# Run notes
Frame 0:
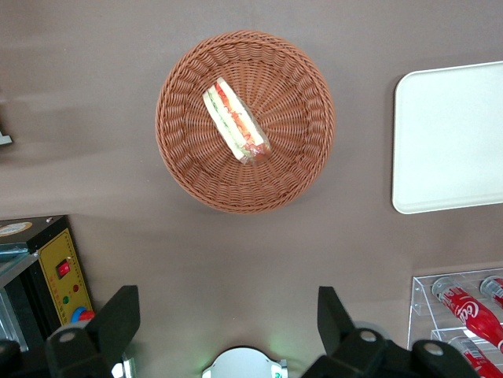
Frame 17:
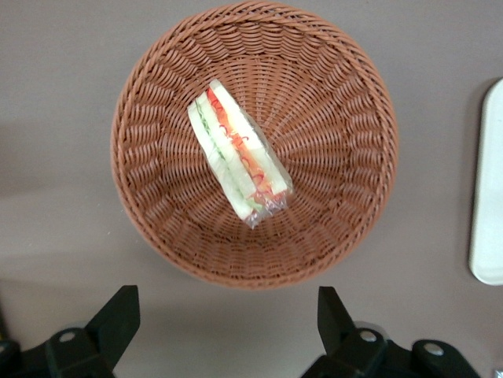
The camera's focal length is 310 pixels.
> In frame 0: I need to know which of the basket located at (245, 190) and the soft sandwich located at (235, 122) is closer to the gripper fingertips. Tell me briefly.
The soft sandwich — that one's closer.
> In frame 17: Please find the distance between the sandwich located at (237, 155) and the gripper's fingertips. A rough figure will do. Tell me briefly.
That's about 13 centimetres.
